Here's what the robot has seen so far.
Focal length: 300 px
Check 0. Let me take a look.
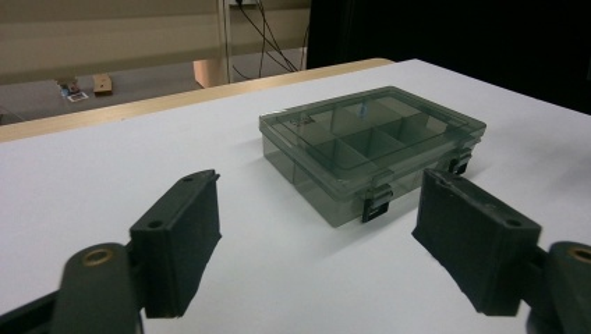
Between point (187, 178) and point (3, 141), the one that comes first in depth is point (187, 178).
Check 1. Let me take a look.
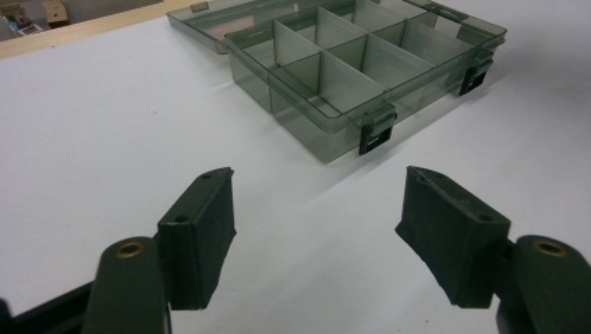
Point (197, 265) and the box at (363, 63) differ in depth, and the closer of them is point (197, 265).
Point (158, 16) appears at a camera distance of 0.400 m.
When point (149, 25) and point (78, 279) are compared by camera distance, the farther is point (149, 25).
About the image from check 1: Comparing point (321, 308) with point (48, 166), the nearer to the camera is point (321, 308).
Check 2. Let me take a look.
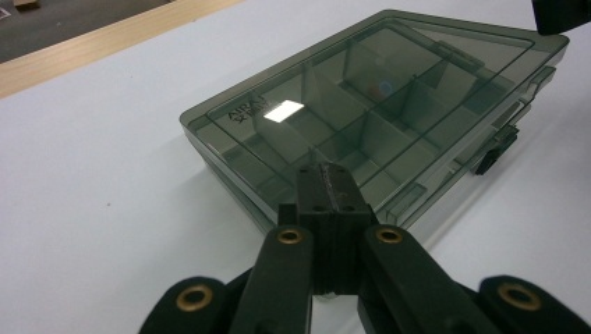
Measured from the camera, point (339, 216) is 0.070 m away.
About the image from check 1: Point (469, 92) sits 0.268 m from the camera.
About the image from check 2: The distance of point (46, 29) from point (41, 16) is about 0.176 m.
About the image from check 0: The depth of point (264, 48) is 1.835 m.
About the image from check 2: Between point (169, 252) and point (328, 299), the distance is 0.101 m.
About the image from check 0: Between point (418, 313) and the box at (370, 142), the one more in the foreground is point (418, 313).
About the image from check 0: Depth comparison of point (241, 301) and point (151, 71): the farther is point (151, 71).
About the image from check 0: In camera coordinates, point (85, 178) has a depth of 0.286 m.
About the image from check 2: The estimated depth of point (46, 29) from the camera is 1.588 m.
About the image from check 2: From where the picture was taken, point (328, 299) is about 0.170 m away.
